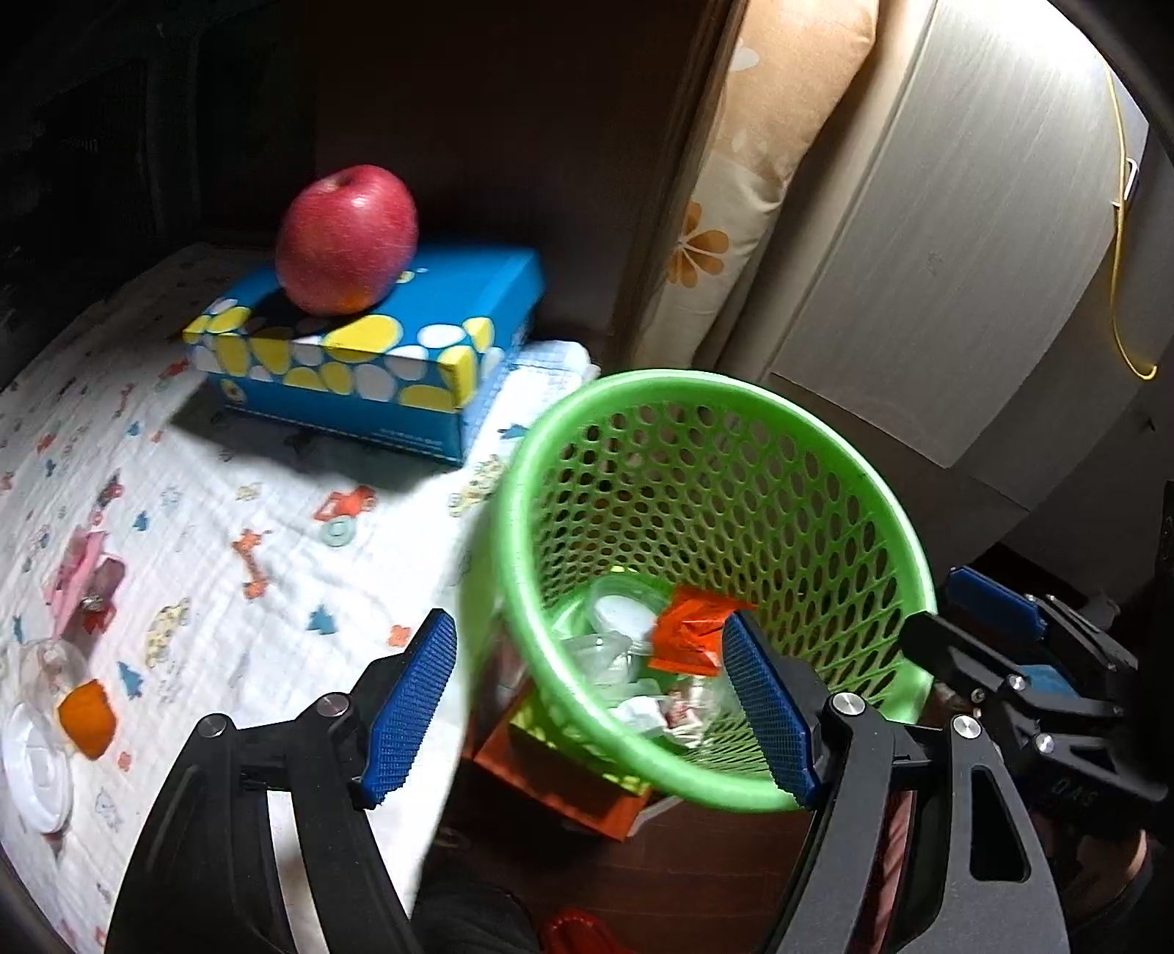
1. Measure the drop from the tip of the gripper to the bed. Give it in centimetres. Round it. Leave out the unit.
9
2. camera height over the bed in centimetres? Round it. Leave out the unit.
22
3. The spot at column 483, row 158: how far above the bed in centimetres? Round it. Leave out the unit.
15
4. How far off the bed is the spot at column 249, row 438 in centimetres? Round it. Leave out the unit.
0
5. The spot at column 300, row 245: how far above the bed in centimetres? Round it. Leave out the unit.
14
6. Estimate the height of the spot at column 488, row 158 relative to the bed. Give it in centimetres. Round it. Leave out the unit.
15
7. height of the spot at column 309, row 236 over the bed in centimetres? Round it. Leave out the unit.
14
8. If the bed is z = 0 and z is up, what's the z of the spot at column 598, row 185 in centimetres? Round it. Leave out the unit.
14
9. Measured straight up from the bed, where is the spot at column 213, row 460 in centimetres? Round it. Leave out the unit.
0
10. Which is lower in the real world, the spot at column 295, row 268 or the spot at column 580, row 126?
spot at column 295, row 268
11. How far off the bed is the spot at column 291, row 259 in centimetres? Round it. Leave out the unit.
13
